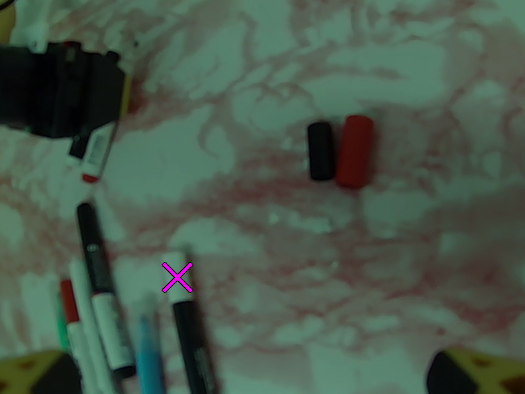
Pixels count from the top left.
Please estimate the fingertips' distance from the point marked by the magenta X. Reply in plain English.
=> My estimate: 6.3 inches.
